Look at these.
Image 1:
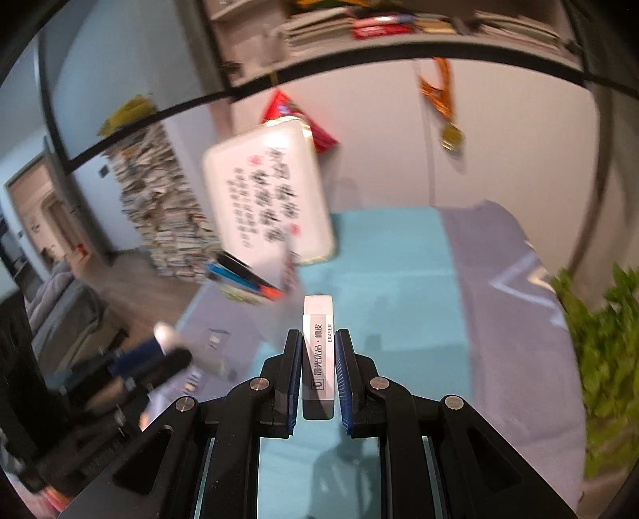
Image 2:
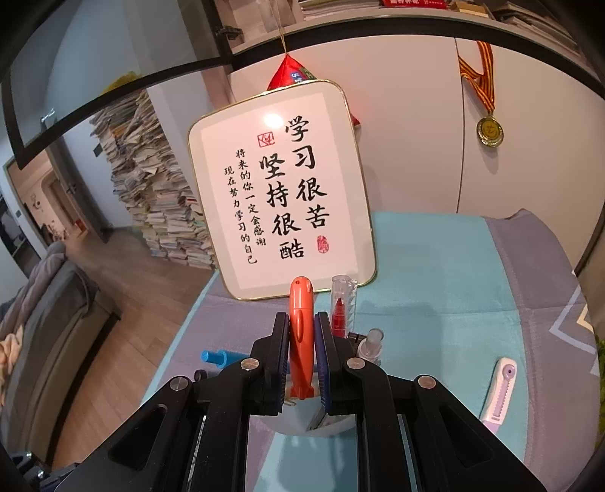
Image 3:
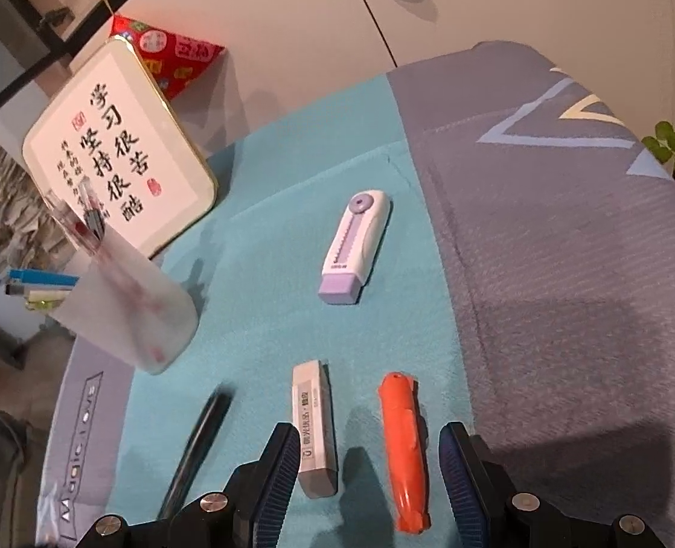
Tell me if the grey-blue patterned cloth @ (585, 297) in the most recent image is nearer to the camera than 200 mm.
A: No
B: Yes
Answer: B: Yes
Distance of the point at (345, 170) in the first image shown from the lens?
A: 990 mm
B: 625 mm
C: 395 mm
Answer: B: 625 mm
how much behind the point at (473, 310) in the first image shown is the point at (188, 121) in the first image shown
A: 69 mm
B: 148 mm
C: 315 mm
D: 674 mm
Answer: C: 315 mm
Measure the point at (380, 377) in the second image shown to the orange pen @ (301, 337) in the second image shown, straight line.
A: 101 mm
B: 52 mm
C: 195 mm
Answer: B: 52 mm
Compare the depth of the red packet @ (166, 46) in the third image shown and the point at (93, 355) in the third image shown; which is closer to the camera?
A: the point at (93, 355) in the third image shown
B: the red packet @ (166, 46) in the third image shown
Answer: A: the point at (93, 355) in the third image shown
